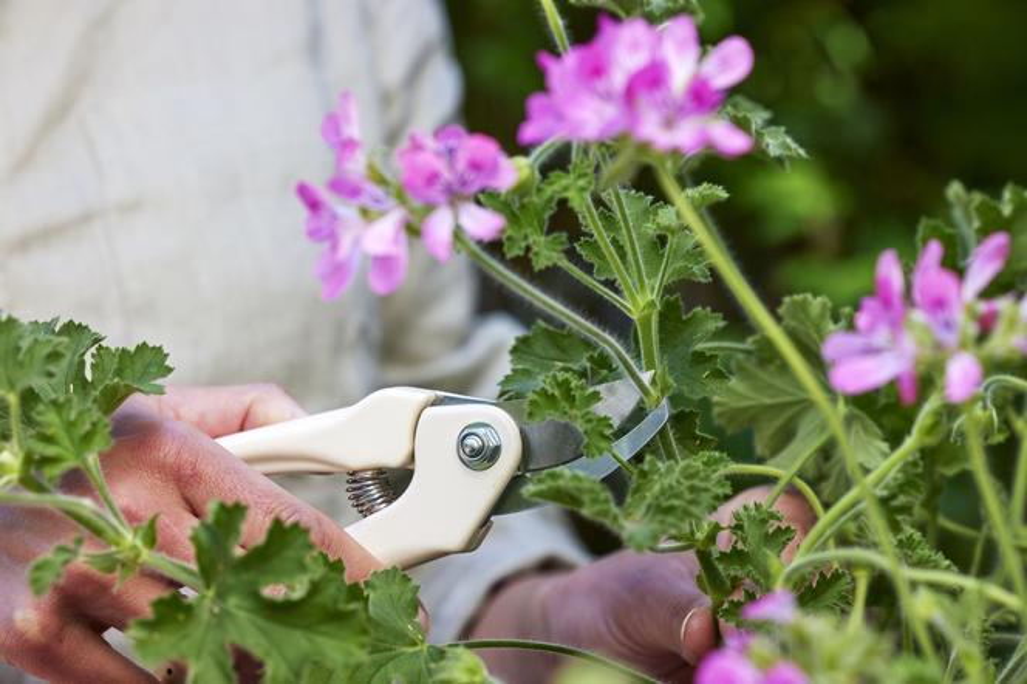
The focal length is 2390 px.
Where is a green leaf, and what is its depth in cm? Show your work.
Location: (647, 497)
Endpoints: (525, 494), (729, 492)
Size in pixels = √((729 - 525)² + (494 - 492)²) = 204 px
Actual size ≈ 5.5 cm
Depth = focal length × actual size / size in pixels = 2390 × 5.5 / 204 = 64.4 cm
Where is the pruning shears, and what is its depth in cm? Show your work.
Location: (438, 461)
Endpoints: (228, 449), (658, 430)
Size in pixels = √((658 - 228)² + (449 - 430)²) = 430 px
Actual size ≈ 15.3 cm
Depth = focal length × actual size / size in pixels = 2390 × 15.3 / 430 = 85.0 cm
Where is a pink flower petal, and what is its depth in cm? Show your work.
Location: (866, 372)
Endpoints: (831, 381), (907, 362)
Size in pixels = √((907 - 831)² + (381 - 362)²) = 78 px
Actual size ≈ 1.8 cm
Depth = focal length × actual size / size in pixels = 2390 × 1.8 / 78 = 55.2 cm
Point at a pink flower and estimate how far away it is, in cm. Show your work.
Location: (642, 88)
Endpoints: (528, 101), (750, 70)
Size in pixels = √((750 - 528)² + (101 - 70)²) = 224 px
Actual size ≈ 5.2 cm
Depth = focal length × actual size / size in pixels = 2390 × 5.2 / 224 = 55.5 cm
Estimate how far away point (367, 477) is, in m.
0.876
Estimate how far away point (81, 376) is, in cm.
74.7
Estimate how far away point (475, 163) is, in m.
0.578
